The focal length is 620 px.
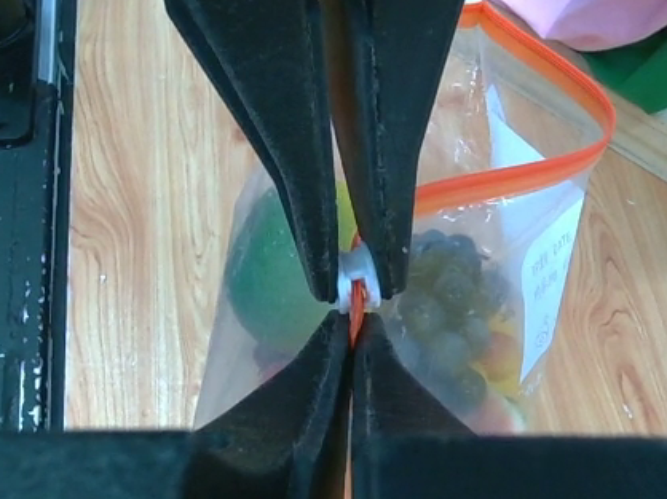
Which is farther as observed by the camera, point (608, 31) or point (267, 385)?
point (608, 31)

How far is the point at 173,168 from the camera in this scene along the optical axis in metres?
0.437

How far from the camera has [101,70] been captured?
1.517 feet

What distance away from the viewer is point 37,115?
0.441 meters

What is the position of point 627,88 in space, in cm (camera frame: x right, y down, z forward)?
(20.6, -11.3, 41.7)

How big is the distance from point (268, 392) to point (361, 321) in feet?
0.143

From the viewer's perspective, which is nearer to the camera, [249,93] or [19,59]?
[249,93]

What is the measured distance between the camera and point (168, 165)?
0.437 metres

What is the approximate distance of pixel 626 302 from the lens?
0.432 m

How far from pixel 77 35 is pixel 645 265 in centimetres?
45.6

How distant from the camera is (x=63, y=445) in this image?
0.113 ft

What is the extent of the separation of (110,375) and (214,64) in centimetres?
31.8

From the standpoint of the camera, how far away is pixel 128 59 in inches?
18.46

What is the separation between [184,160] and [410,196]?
34.4 centimetres

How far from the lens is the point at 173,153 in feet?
1.446

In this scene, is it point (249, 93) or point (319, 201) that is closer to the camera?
point (249, 93)

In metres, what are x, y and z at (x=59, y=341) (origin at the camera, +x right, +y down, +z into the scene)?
(-0.163, 0.055, 0.383)
